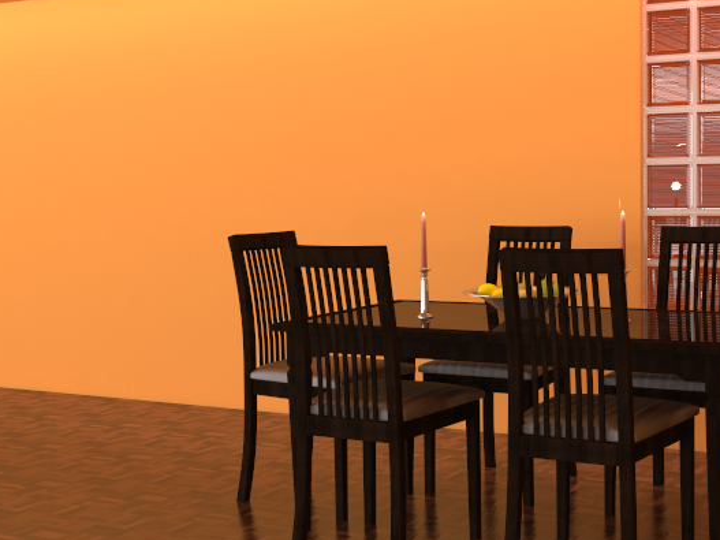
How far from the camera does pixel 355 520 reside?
3.42m

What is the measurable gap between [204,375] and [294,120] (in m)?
1.18

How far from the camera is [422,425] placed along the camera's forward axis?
2.98 meters

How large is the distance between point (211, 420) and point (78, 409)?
26.9 inches

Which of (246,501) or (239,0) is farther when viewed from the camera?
(239,0)

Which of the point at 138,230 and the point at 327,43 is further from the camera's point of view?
the point at 138,230

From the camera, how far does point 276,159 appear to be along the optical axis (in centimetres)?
498

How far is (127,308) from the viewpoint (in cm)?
545

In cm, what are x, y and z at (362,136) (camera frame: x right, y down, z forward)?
(1, -52, 475)

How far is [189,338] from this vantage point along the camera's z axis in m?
5.28

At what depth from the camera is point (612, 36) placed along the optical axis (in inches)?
165

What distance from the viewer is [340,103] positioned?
479cm

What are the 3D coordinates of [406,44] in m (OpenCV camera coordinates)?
(0.18, -0.86, 4.62)

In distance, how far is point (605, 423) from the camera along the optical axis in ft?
8.68

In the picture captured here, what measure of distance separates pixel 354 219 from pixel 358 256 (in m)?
1.97

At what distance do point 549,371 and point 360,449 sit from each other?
944 millimetres

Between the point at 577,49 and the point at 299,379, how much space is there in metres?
1.87

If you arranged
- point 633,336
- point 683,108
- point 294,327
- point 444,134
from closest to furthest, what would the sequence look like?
point 633,336 → point 294,327 → point 683,108 → point 444,134

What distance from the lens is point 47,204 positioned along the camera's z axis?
5.66 meters

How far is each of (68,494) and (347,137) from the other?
1780mm

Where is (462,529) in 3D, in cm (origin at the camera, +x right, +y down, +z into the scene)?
(28, 71, 329)

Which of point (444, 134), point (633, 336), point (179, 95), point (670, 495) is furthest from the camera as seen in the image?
point (179, 95)
